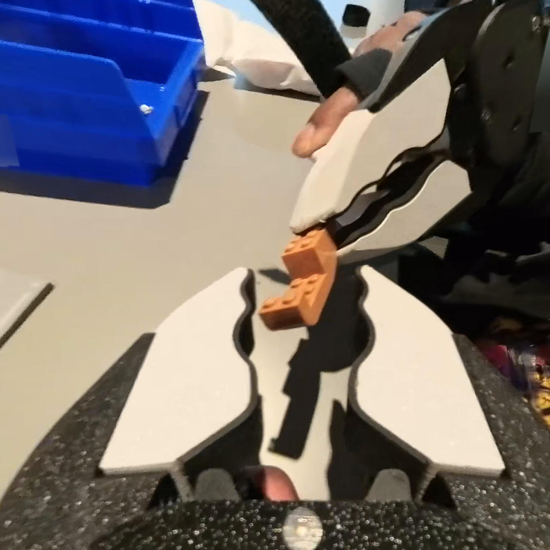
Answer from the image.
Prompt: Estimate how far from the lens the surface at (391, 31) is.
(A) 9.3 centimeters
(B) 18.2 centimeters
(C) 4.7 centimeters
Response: B

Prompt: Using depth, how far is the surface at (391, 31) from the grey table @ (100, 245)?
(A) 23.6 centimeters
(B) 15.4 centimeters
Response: A

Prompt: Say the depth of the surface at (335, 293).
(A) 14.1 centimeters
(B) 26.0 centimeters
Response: B

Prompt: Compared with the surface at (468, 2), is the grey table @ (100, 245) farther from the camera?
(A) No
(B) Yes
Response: B

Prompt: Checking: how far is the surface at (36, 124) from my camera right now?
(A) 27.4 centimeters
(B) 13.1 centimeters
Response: A

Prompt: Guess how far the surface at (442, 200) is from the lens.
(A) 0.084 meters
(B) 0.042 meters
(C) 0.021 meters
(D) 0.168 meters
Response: D

